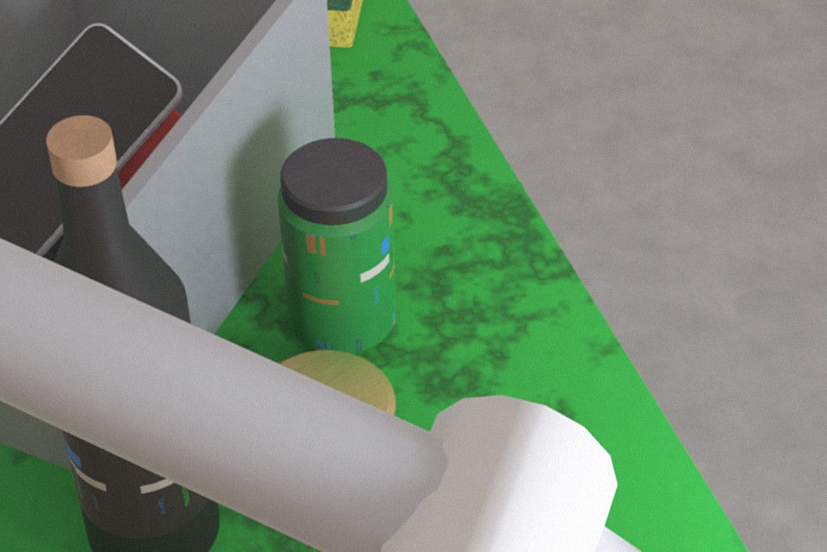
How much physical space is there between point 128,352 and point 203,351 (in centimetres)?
2.8

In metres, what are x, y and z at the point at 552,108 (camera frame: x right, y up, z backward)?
(0.196, 0.236, -2.689)

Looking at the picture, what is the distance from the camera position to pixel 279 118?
3.895 feet

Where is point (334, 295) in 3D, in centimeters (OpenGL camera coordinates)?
(-4.7, -1.2, -113.5)

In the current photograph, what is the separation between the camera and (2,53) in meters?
1.23

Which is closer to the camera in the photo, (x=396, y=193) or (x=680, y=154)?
(x=396, y=193)

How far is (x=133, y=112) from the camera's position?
1110 millimetres

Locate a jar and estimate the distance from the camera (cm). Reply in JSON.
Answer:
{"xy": [338, 245], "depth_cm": 110.4}

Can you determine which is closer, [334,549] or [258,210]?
[334,549]

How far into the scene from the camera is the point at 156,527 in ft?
3.40

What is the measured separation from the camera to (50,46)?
128.1cm

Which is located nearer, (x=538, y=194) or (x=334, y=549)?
(x=334, y=549)

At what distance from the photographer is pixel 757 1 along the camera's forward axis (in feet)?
9.34

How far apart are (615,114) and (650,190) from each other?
158 mm

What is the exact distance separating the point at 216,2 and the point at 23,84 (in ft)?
0.47

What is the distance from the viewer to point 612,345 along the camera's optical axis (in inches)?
46.61

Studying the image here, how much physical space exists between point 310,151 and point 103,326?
40.4 centimetres

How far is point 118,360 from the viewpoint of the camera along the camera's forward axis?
725 millimetres
